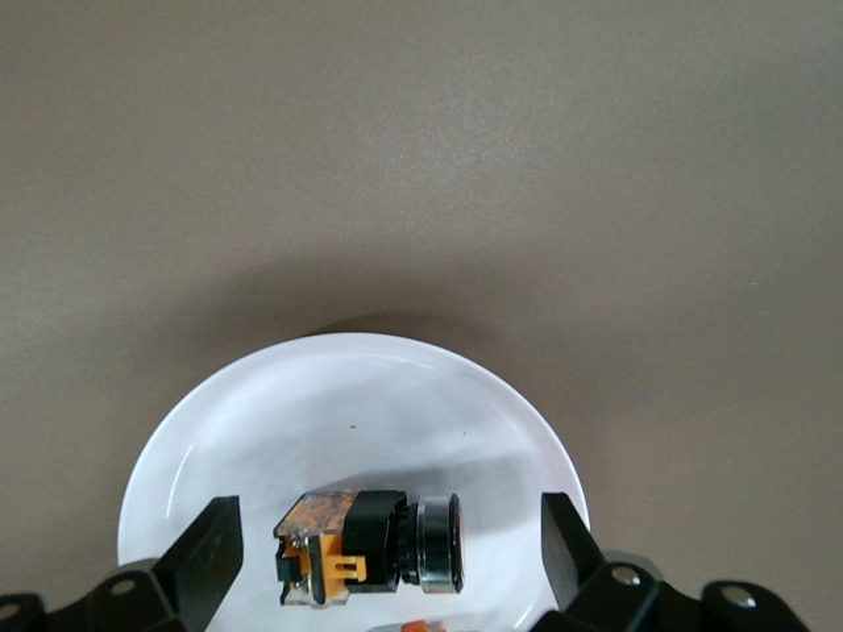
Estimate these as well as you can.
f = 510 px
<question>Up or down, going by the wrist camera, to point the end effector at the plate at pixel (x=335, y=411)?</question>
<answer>up</answer>
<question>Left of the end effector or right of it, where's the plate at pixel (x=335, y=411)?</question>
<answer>left</answer>
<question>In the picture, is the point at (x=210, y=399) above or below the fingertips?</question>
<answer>above</answer>
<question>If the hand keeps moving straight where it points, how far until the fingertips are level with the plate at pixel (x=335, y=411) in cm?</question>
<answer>4.6</answer>
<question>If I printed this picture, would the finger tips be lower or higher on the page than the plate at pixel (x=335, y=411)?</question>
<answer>lower</answer>
